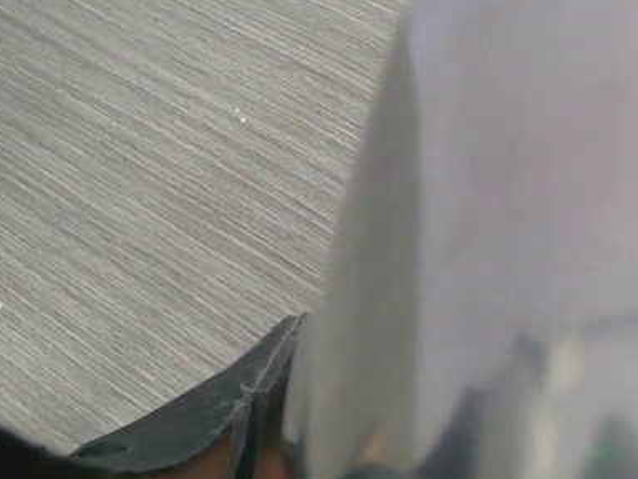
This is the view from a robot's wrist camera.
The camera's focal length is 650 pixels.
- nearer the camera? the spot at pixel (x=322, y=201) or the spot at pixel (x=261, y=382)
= spot at pixel (x=261, y=382)
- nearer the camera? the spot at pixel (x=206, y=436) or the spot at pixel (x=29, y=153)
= spot at pixel (x=206, y=436)
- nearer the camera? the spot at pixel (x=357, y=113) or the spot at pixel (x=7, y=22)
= spot at pixel (x=357, y=113)
